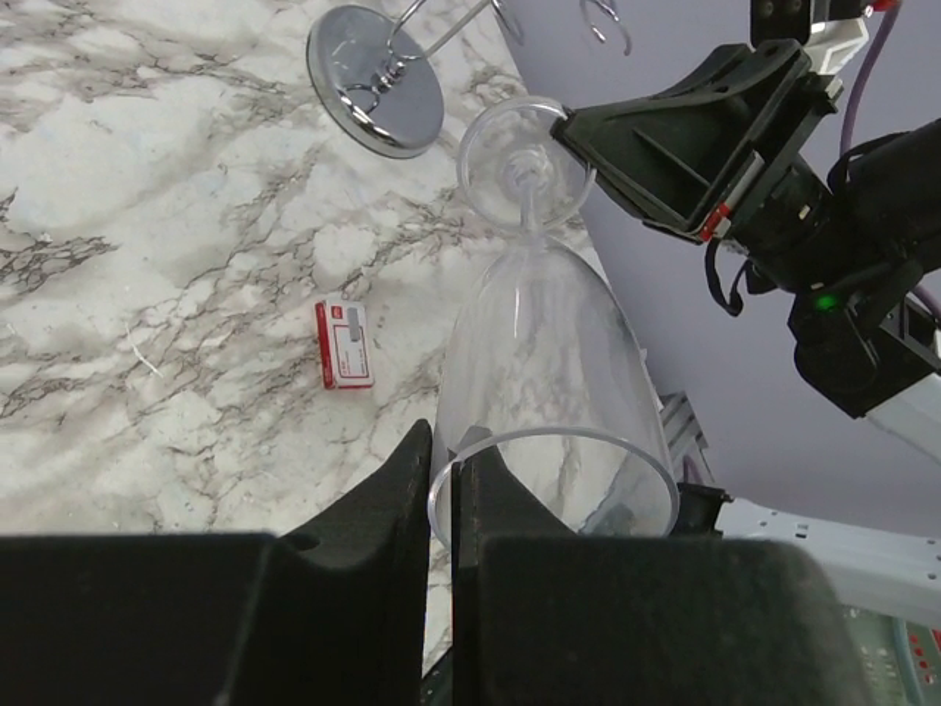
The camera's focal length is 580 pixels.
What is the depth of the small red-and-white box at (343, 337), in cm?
46.0
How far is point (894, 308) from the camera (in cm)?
34.2
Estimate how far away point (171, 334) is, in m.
0.376
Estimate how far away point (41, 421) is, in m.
0.318
